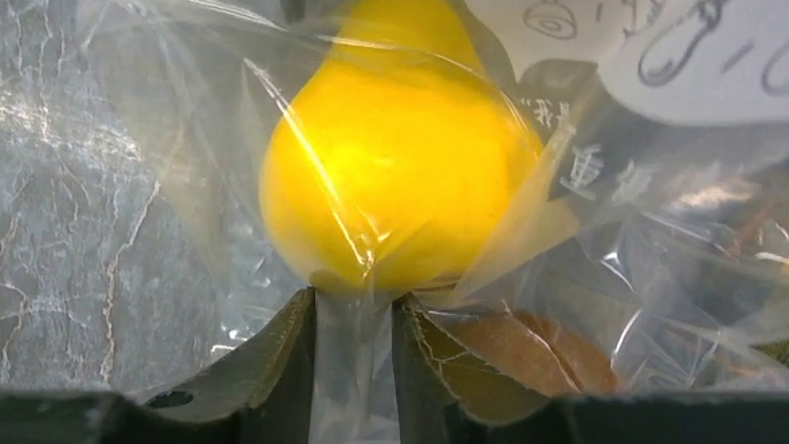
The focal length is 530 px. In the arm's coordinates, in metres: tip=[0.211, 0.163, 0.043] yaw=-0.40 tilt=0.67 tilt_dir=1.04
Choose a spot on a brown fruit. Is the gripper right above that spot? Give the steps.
Brown fruit: pixel (534, 349)
Going straight down, the gripper lands at: (353, 295)
Error right in the image ≈ 0.067 m
Error up in the image ≈ -0.029 m
Image right, in the arm's axes = (cos(yaw), sin(yaw)) = (cos(-0.40), sin(-0.40)) = (0.921, -0.389)
Image up, in the arm's axes = (-sin(yaw), cos(yaw)) = (0.389, 0.921)
Move = error right × image right + error up × image up = 0.067 × (0.921, -0.389) + (-0.029) × (0.389, 0.921) = (0.050, -0.053) m
Target = tip + move = (0.211, 0.163) + (0.050, -0.053) = (0.261, 0.110) m
Distance to move = √(0.050² + (-0.053)²) = 0.073 m
Lined up (within 0.02 m)? 0.073 ≥ 0.02, so no
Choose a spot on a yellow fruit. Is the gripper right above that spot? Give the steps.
Yellow fruit: pixel (393, 168)
Going straight down, the gripper lands at: (353, 295)
Error right in the image ≈ 0.009 m
Error up in the image ≈ 0.038 m
Image right, in the arm's axes = (cos(yaw), sin(yaw)) = (cos(-0.40), sin(-0.40)) = (0.921, -0.389)
Image up, in the arm's axes = (-sin(yaw), cos(yaw)) = (0.389, 0.921)
Move = error right × image right + error up × image up = 0.009 × (0.921, -0.389) + 0.038 × (0.389, 0.921) = (0.023, 0.031) m
Target = tip + move = (0.211, 0.163) + (0.023, 0.031) = (0.234, 0.194) m
Distance to move = √(0.023² + 0.031²) = 0.039 m
Lined up (within 0.02 m)? 0.039 ≥ 0.02, so no
